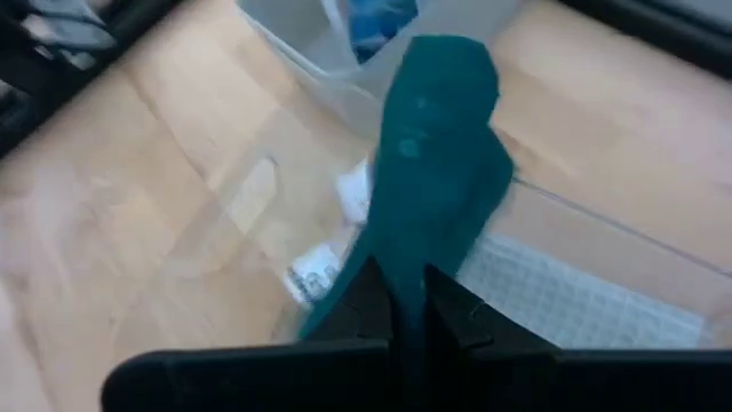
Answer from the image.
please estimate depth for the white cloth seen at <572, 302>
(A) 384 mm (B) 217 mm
B
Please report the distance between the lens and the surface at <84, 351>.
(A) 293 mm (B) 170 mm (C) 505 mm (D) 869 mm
A
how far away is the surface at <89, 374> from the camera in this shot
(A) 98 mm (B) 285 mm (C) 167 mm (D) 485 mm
B
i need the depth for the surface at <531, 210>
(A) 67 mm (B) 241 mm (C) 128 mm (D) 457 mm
B
